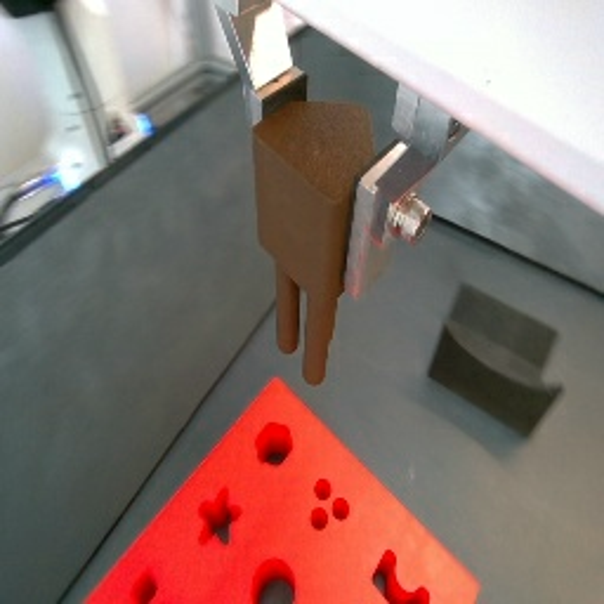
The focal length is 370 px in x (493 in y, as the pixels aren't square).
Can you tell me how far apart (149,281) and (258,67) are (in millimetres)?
325

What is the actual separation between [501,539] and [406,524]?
0.115m

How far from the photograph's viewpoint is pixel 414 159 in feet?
0.334

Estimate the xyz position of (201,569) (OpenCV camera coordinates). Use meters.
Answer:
(-0.077, 0.165, 0.304)

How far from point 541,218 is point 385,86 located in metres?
0.297

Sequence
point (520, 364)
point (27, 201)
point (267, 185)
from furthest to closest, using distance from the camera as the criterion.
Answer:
point (27, 201) → point (520, 364) → point (267, 185)

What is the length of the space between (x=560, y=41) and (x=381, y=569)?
34.0 cm

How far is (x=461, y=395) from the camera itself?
1.437ft

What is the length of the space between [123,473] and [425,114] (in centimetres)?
38.9

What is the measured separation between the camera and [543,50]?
61 millimetres

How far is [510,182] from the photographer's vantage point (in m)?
0.555

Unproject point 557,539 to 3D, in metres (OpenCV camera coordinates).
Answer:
(0.256, 0.171, 0.356)

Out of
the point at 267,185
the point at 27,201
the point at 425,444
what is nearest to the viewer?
the point at 267,185

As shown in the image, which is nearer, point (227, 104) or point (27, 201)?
point (227, 104)

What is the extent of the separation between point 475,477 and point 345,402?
0.149 m

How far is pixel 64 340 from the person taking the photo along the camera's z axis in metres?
0.356

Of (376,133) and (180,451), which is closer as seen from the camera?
(180,451)

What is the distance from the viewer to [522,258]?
0.553m

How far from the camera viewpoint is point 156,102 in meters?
0.865

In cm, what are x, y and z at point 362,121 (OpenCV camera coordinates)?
(2.4, -4.9, 13.1)

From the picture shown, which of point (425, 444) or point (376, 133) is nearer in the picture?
point (425, 444)

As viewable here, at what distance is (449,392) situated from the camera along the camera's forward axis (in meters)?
0.443

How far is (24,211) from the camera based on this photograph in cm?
62.4
